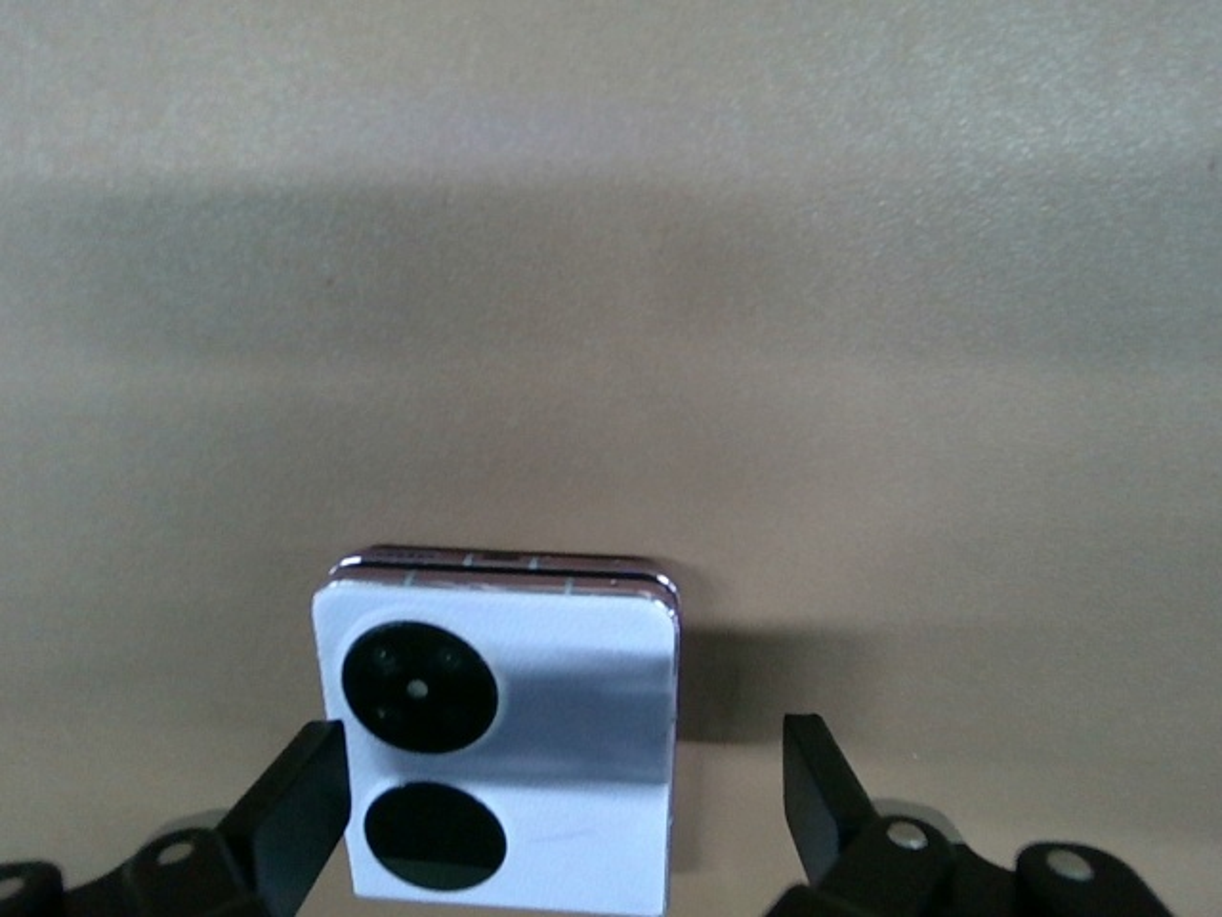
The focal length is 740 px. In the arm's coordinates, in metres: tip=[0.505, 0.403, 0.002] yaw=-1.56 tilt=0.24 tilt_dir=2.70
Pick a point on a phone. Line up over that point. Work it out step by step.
Phone: pixel (503, 744)
Spot straight below the gripper: (566, 730)
Error right in the picture ≈ -0.010 m
Error up in the picture ≈ 0.008 m
Picture right, in the arm's axes = (cos(yaw), sin(yaw)) = (cos(-1.56), sin(-1.56)) = (0.011, -1.000)
Picture up, in the arm's axes = (-sin(yaw), cos(yaw)) = (1.000, 0.011)
Move = error right * picture right + error up * picture up = -0.010 * (0.011, -1.000) + 0.008 * (1.000, 0.011) = (0.008, 0.010) m
Goal = tip + move = (0.505, 0.403) + (0.008, 0.010) = (0.513, 0.413) m
Length of the move = sqrt(0.008^2 + 0.010^2) = 0.013 m
Already lined up (within 0.02 m)? 0.013 < 0.02, so yes
